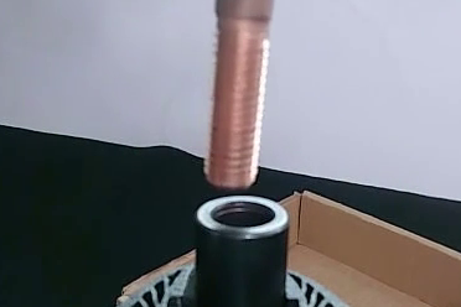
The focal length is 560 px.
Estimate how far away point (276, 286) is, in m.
0.12
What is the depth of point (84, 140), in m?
0.66
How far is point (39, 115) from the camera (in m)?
0.62
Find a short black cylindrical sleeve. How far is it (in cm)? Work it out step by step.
Pixel: (241, 258)
Edge pixels: (196, 290), (284, 290)
Size in the image = 284 − 196 = 88 px
True size ≈ 1.9 cm
Depth = focal length × true size ÷ size in the image = 560 × 1.9 ÷ 88 = 12.1 cm
